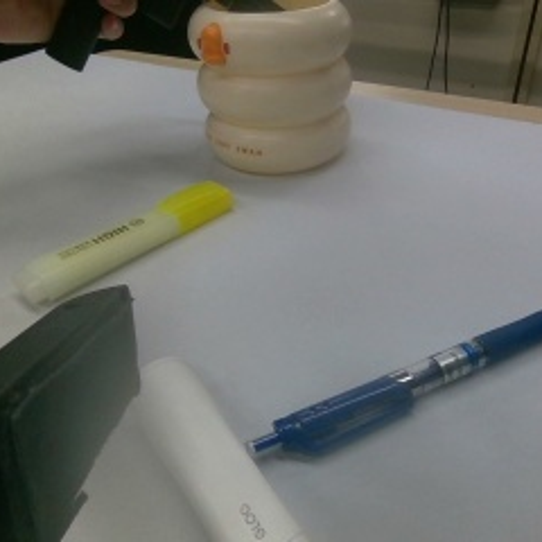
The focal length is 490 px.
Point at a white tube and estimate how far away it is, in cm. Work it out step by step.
Pixel: (208, 464)
Endpoints: (180, 484), (239, 444)
Span in the image = √((239 - 180)² + (484 - 444)²) = 71 px
Physical span ≈ 2.1 cm
Depth = focal length × physical span / span in the image = 490 × 2.1 / 71 = 14.5 cm
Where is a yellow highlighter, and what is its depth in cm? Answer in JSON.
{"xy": [62, 269], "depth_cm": 23.0}
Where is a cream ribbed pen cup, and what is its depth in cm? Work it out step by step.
Pixel: (276, 71)
Endpoints: (199, 89), (350, 84)
Span in the image = √((350 - 199)² + (89 - 84)²) = 151 px
Physical span ≈ 9.5 cm
Depth = focal length × physical span / span in the image = 490 × 9.5 / 151 = 30.8 cm
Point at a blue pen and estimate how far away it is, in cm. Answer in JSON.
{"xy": [342, 418], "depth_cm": 16.8}
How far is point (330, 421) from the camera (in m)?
0.167
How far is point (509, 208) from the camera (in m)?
0.288
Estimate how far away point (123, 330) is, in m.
0.085
